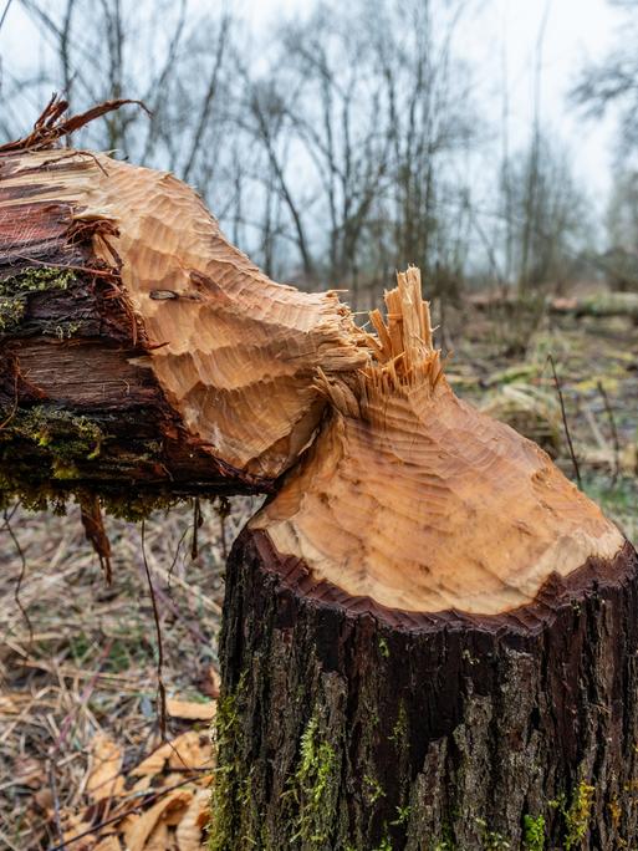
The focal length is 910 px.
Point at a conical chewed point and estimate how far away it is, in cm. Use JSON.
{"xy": [429, 489], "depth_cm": 68.4}
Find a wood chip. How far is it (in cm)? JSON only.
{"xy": [105, 769], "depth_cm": 104.7}
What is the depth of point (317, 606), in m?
0.642
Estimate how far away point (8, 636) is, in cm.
127.1
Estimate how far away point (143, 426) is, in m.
0.666
